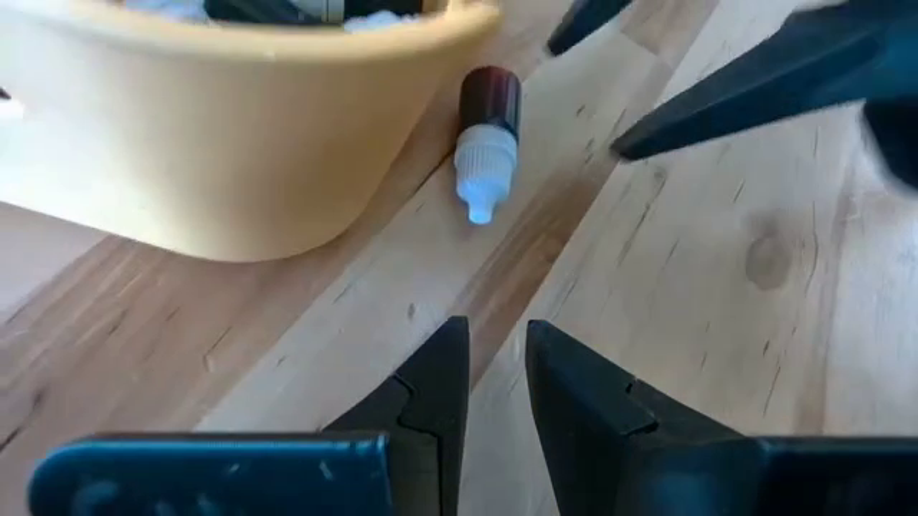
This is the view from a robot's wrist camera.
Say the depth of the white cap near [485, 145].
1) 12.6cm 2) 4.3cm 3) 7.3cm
1) 12.6cm
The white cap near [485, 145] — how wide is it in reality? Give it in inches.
0.6in.
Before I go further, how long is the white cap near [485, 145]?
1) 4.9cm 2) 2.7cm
2) 2.7cm
